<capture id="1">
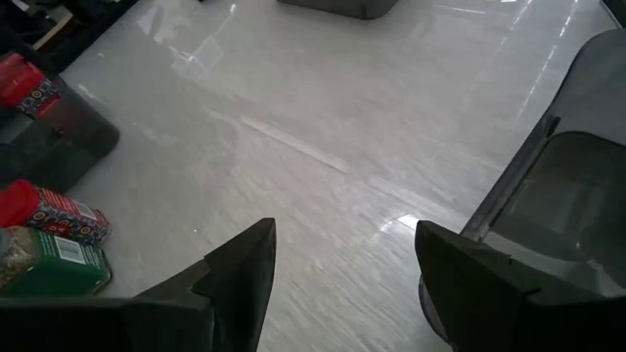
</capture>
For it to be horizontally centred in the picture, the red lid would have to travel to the right.
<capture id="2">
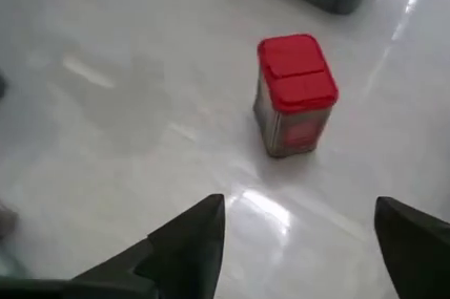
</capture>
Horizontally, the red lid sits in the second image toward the right.
